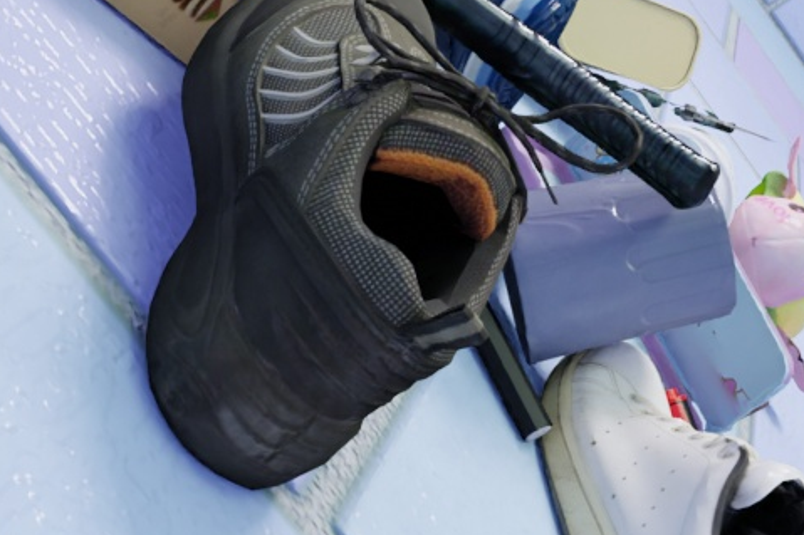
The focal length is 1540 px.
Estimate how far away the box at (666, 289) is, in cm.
88.9
